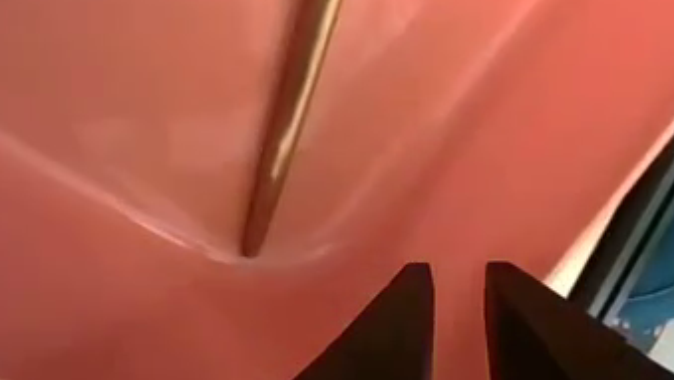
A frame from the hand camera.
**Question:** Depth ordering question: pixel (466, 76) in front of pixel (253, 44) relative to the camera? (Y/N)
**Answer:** N

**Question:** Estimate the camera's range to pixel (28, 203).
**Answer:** The camera is 130 mm from pixel (28, 203).

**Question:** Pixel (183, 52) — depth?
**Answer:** The camera is 131 mm from pixel (183, 52).

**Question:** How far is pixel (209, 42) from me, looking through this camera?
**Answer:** I'd say 132 mm.

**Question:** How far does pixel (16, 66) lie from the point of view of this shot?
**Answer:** 120 mm from the camera.

